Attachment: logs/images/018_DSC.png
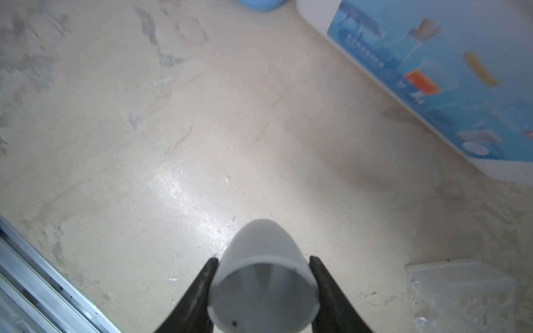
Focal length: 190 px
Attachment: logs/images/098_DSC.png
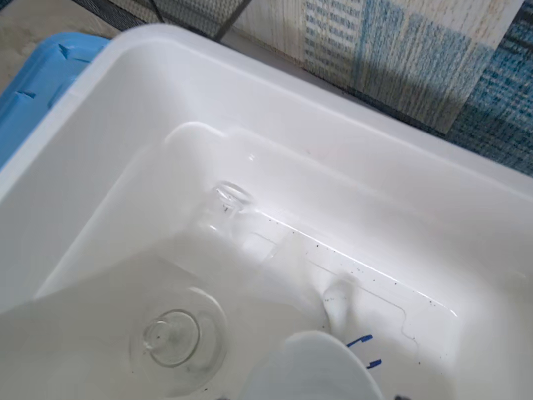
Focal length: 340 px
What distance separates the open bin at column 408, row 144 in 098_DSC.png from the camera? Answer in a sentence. It's about 177 millimetres away.
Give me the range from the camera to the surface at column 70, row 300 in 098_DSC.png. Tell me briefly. Looks like 234 millimetres.
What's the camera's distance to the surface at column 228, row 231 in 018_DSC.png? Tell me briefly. Approximately 206 millimetres.
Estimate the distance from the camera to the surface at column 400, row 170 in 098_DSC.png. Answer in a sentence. Its depth is about 193 millimetres.
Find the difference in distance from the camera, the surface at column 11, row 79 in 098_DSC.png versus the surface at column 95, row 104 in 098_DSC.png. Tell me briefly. Roughly 264 millimetres farther from the camera.
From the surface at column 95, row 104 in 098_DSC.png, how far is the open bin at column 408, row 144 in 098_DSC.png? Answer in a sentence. My estimate is 179 millimetres.
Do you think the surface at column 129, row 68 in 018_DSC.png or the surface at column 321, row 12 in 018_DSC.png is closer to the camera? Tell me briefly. The surface at column 321, row 12 in 018_DSC.png.
